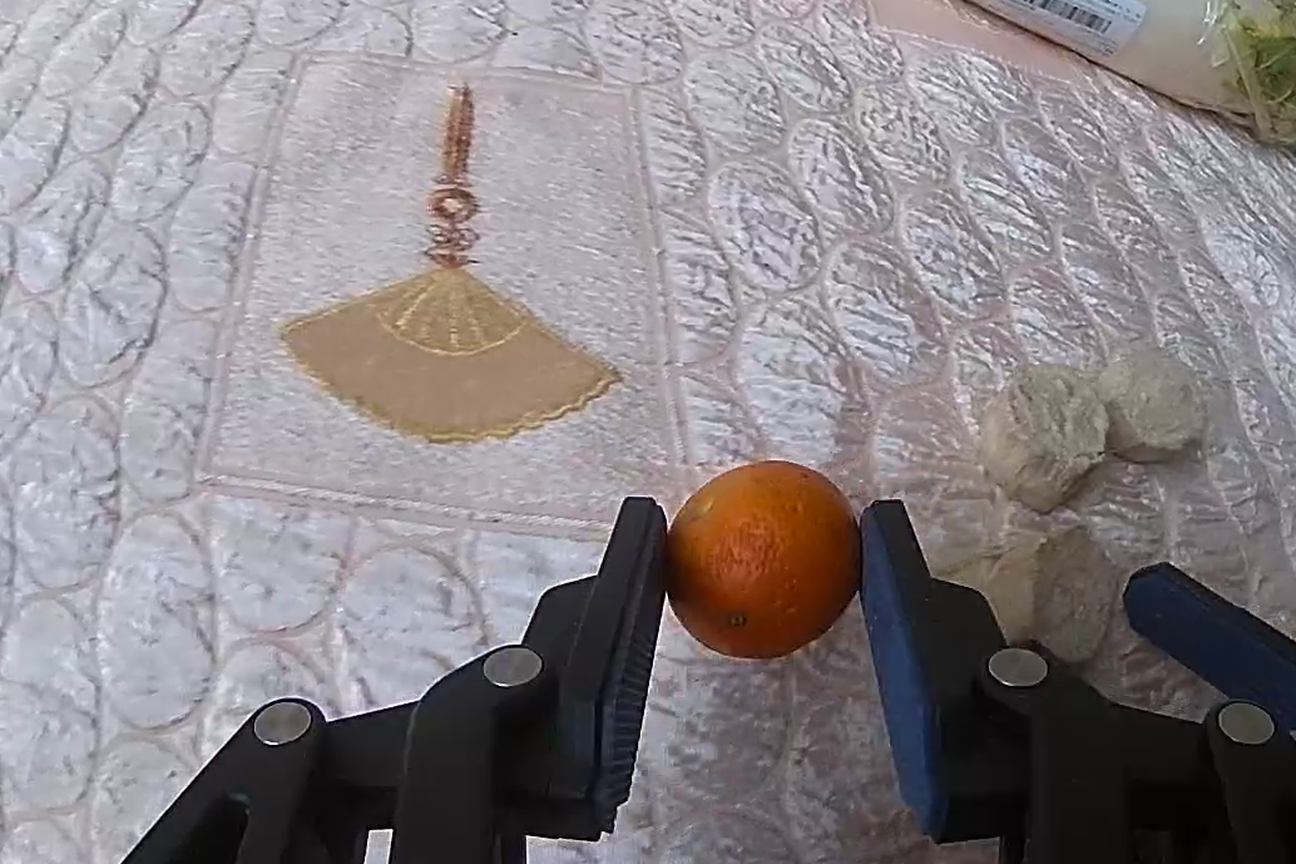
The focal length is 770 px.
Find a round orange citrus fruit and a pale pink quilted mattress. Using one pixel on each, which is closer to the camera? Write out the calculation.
Round orange citrus fruit: at (765, 543), depth ≈ 11.3 cm
Pale pink quilted mattress: at (124, 113), depth ≈ 16.2 cm
Compare the depths: 11.3 < 16.2
Closer to the camera: round orange citrus fruit
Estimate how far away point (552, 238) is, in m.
0.182
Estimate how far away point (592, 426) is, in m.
0.161
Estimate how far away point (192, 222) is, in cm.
15.4
